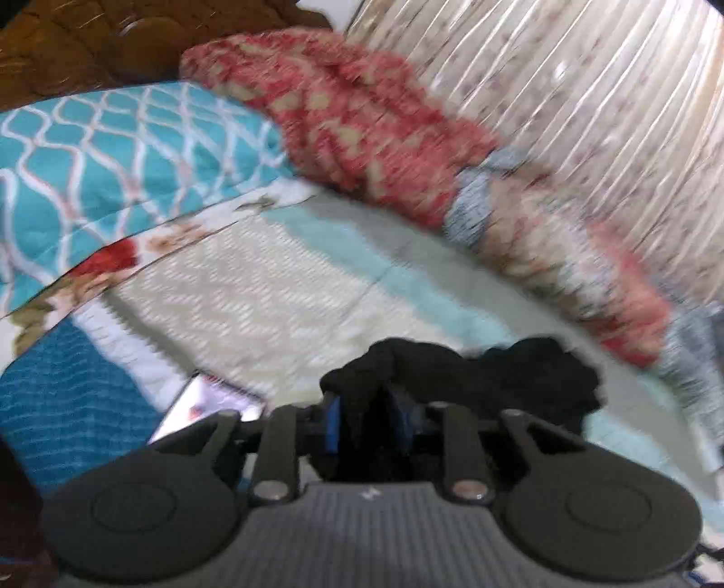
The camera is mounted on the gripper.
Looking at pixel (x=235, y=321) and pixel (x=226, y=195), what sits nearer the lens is pixel (x=235, y=321).
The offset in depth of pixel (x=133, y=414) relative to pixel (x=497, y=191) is -19.1in.
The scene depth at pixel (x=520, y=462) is 2.7in.
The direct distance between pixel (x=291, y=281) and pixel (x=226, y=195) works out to 8.5in.
